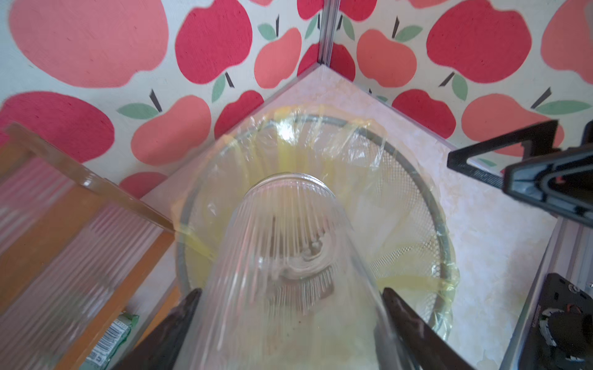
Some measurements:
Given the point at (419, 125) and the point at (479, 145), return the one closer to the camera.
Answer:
The point at (479, 145).
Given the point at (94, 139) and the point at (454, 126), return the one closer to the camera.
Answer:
The point at (94, 139).
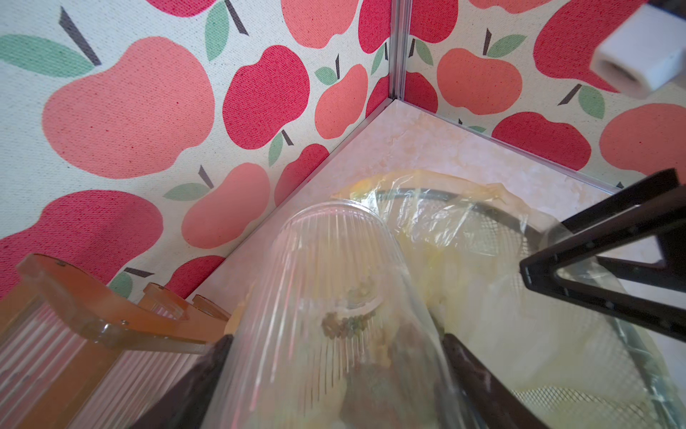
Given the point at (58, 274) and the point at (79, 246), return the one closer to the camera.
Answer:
The point at (58, 274).
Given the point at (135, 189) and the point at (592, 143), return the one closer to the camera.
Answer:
The point at (135, 189).
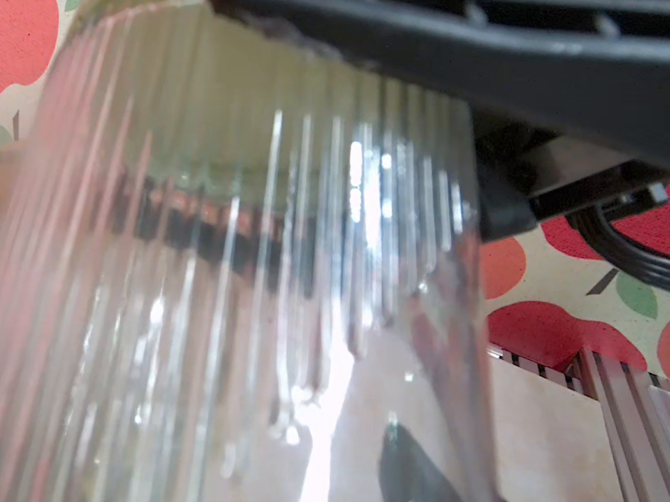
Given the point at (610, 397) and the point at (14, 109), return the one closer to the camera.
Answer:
The point at (14, 109).
